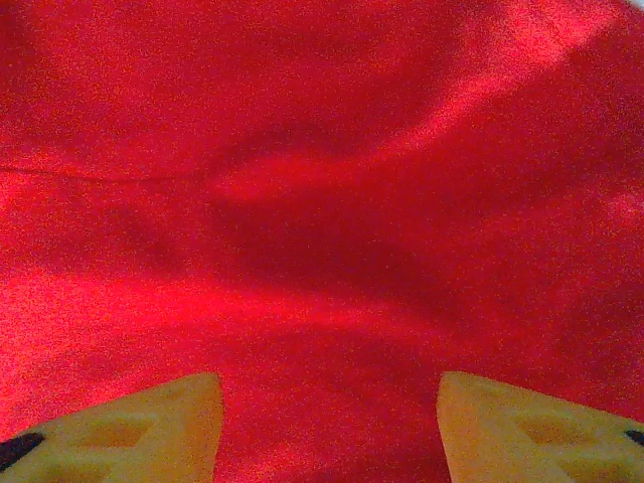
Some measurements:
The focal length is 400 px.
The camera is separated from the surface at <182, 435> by 0.071 m.
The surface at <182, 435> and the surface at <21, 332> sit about 0.126 m from each other.
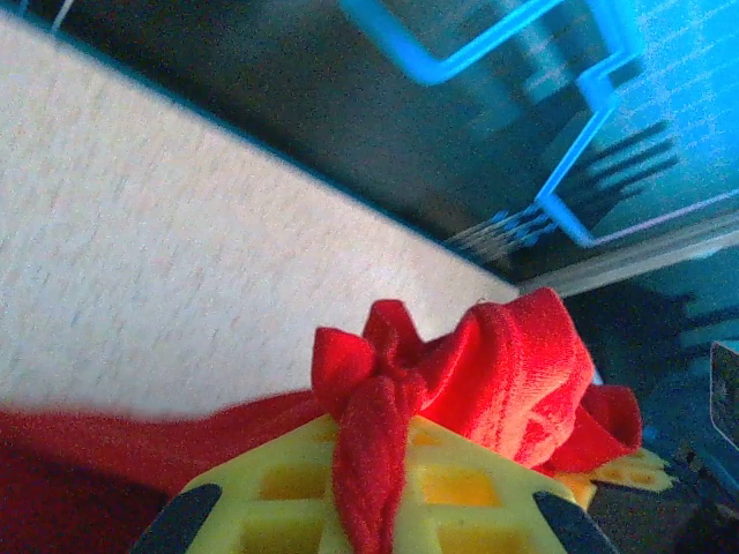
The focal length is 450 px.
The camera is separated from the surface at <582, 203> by 0.607 m.
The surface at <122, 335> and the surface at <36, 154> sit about 0.116 m from each other.
